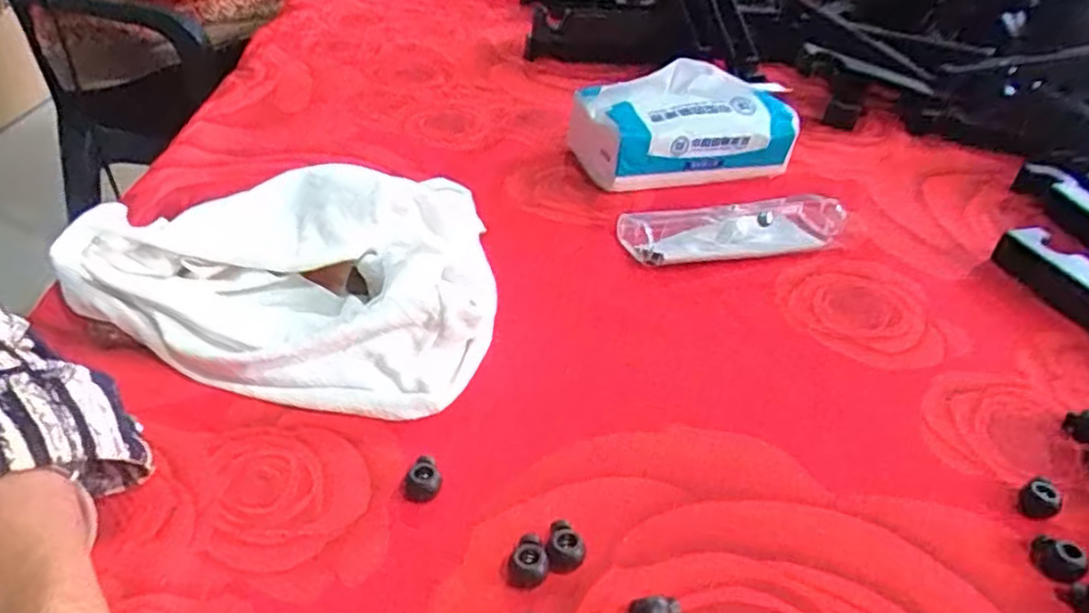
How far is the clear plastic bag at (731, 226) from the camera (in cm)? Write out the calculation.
Endpoints: (617, 240), (847, 216)
Real span: about 15.7 cm
Span in the image = sqrt((847 - 617)^2 + (240 - 216)^2) = 231 px
Focal length: about 710 px
Depth = focal length * real span / span in the image = 710 * 15.7 / 231 = 48.3 cm
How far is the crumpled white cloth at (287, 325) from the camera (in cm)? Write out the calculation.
Endpoints: (50, 249), (498, 308)
Real span: about 24.3 cm
Span in the image = sqrt((498 - 50)^2 + (308 - 249)^2) = 452 px
Depth = focal length * real span / span in the image = 710 * 24.3 / 452 = 38.2 cm
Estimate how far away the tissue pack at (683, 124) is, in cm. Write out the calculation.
Endpoints: (566, 142), (799, 116)
Real span: about 18.4 cm
Span in the image = sqrt((799 - 566)^2 + (142 - 116)^2) = 234 px
Depth = focal length * real span / span in the image = 710 * 18.4 / 234 = 55.8 cm
